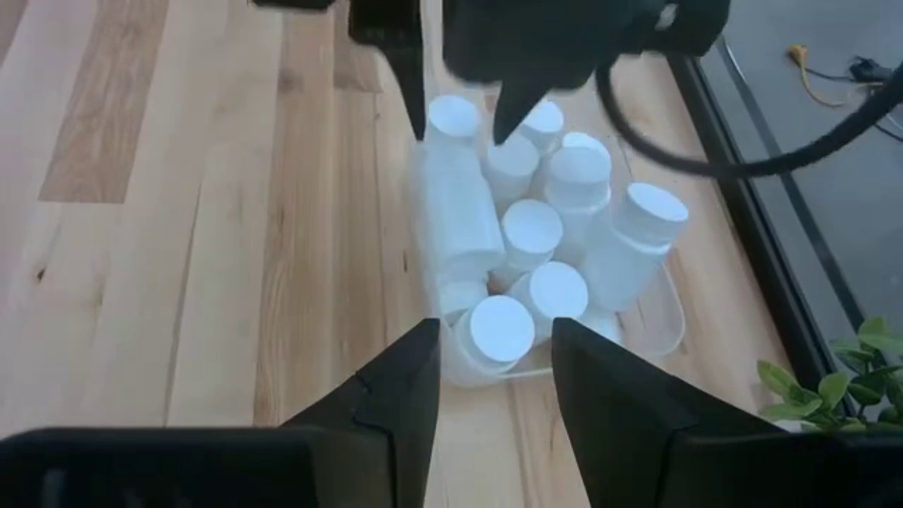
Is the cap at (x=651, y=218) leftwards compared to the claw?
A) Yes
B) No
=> B
